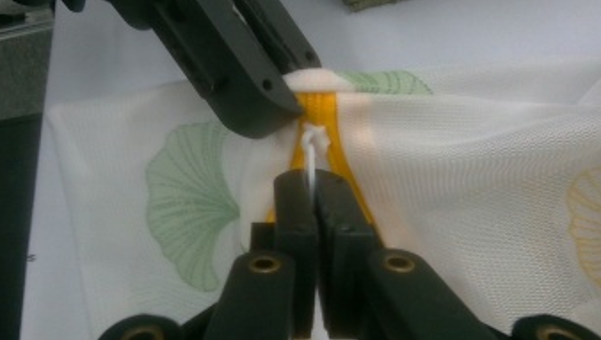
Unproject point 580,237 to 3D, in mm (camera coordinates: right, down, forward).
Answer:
(81, 20, 118)

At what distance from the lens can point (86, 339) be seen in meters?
0.136

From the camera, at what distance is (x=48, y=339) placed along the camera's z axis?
136 mm

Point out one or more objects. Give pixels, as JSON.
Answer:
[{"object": "orange zipper band", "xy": [320, 109]}]

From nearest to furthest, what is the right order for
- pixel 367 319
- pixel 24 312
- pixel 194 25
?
pixel 367 319 → pixel 194 25 → pixel 24 312

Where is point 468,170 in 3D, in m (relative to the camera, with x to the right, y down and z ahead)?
(0.048, 0.000, 0.115)

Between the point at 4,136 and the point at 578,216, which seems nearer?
the point at 578,216

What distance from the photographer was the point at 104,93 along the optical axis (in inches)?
7.58

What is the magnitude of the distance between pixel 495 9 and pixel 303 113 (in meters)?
0.161

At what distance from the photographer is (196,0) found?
0.118 meters

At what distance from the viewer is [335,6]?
218 millimetres

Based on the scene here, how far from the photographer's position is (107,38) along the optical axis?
211 mm

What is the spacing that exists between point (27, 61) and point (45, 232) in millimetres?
1244

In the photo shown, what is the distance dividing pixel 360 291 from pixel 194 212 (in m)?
0.101

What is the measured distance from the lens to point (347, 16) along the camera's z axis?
21.4 cm

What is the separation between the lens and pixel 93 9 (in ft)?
0.730

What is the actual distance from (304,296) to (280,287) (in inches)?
0.56

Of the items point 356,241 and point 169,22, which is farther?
point 169,22
